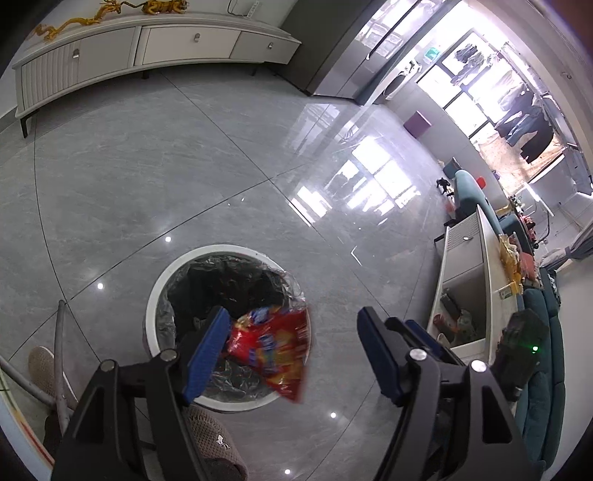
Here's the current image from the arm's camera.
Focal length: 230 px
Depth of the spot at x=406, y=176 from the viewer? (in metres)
1.674
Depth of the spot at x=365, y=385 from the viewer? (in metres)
0.641
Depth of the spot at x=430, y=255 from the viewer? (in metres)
1.275
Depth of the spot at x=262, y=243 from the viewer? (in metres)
0.707
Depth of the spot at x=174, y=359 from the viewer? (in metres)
0.068
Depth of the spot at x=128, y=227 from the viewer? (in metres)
0.509
